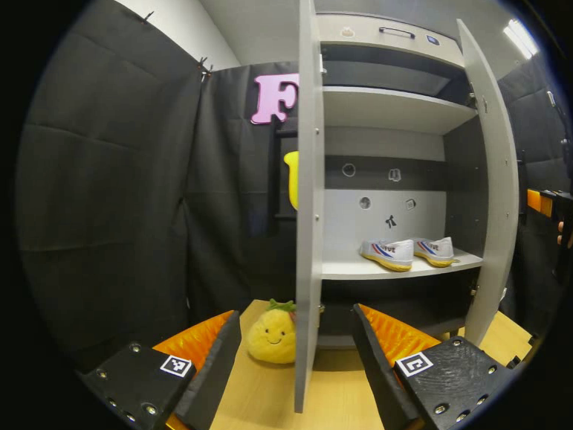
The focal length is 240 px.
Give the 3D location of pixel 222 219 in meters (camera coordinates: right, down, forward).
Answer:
(-0.325, 0.026, 1.175)

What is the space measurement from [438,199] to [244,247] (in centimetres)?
91.6

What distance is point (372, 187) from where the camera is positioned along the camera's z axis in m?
0.75

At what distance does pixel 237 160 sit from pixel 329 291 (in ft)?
2.75

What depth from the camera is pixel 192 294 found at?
4.155 feet

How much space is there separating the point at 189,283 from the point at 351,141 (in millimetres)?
1196

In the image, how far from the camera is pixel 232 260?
1.18 metres

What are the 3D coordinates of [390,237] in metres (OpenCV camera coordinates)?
(0.360, 0.094, 0.764)

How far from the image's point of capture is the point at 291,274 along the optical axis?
1.12 metres

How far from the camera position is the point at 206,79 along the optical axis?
1241 millimetres

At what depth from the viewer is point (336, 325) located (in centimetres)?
59.2

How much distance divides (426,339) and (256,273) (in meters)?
1.12

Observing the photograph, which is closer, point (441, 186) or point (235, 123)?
point (441, 186)

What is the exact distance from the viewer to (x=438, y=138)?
0.73 meters

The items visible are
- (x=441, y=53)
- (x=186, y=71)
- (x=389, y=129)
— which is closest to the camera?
(x=441, y=53)

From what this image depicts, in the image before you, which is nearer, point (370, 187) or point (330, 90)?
point (330, 90)

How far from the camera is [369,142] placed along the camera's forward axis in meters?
0.74

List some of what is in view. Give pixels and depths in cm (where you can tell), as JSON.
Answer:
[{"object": "yellow plush toy", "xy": [272, 336], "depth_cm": 59.7}, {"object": "shoe cabinet", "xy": [392, 152], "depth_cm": 74.3}, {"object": "wooden floor", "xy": [333, 412]}]
